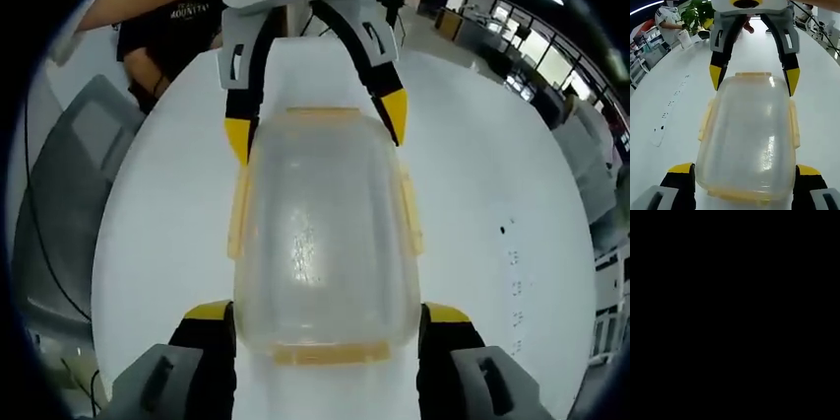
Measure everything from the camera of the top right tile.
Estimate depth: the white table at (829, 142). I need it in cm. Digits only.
13.7
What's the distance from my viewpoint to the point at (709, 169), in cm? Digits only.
12.3
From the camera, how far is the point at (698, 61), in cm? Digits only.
43.1
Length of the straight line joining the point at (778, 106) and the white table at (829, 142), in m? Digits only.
0.128
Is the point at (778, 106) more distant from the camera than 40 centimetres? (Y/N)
N
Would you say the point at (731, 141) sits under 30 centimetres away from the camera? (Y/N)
Y
